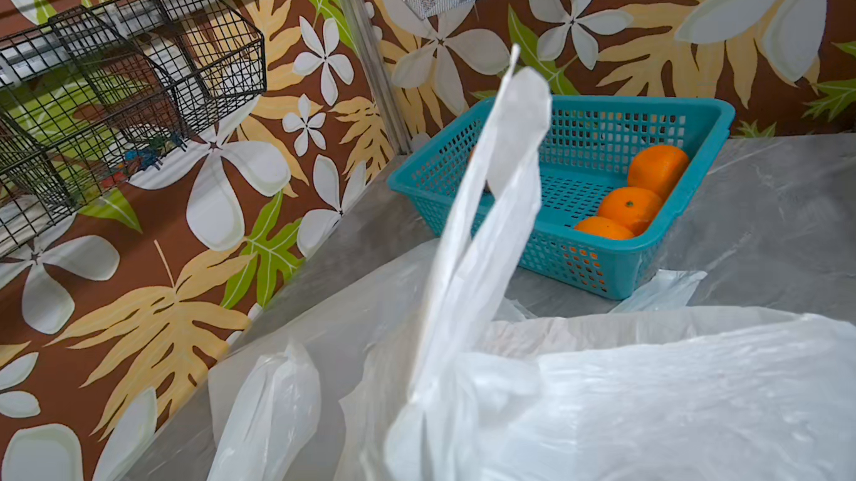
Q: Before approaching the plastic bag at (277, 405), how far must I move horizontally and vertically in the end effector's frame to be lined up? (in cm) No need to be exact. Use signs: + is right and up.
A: -9, -15
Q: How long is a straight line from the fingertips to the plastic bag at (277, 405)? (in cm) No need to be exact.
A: 22
